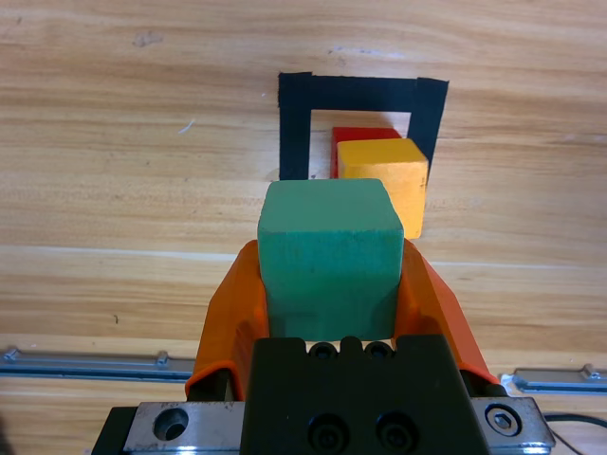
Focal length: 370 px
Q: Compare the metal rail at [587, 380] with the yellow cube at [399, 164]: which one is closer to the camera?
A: the yellow cube
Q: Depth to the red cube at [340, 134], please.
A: 9.0 in
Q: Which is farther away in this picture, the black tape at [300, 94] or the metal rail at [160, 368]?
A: the metal rail
